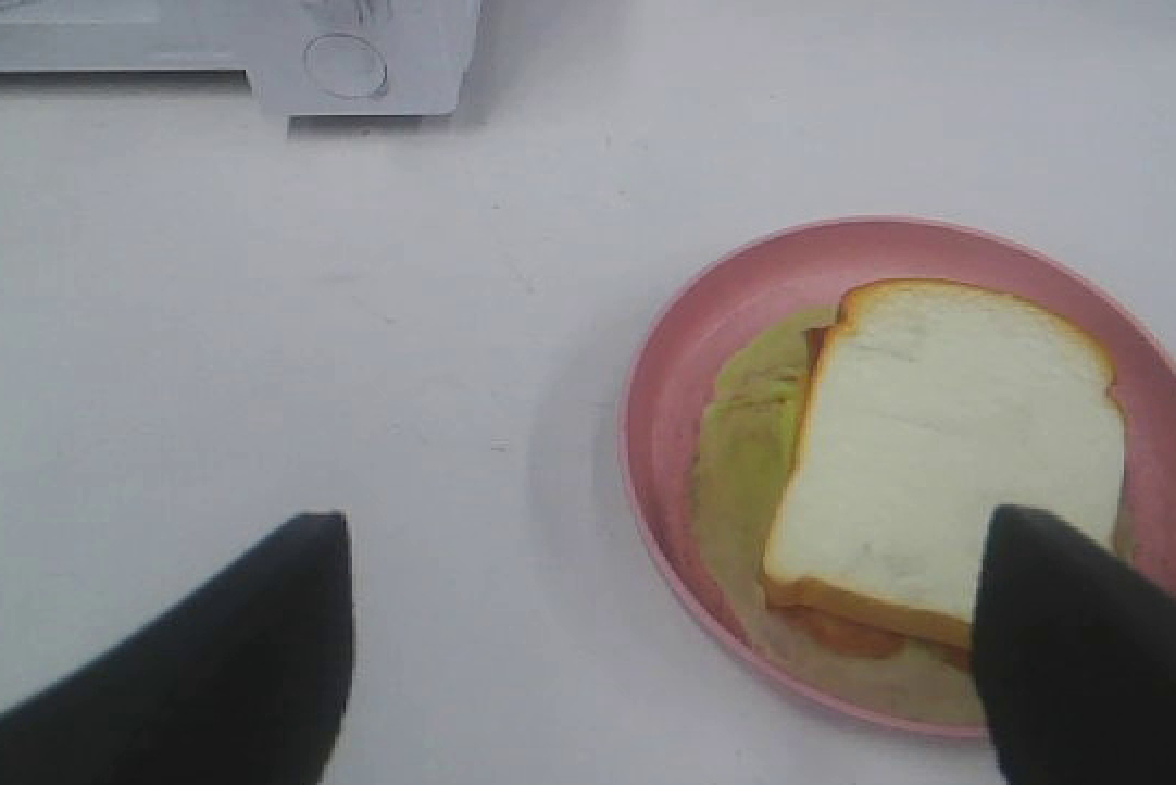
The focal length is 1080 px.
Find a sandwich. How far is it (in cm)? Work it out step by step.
Position in the image: (951, 446)
Edge pixels: (805, 420), (1118, 512)
Size in pixels = √((1118 − 805)² + (512 − 420)²) = 326 px
Actual size ≈ 10.1 cm
Depth = focal length × actual size ÷ size in pixels = 1080 × 10.1 ÷ 326 = 33.5 cm
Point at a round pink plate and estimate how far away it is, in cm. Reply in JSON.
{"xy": [670, 372], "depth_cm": 41.8}
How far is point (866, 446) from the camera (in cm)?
35.8
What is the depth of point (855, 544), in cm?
33.7
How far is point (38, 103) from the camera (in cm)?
54.4
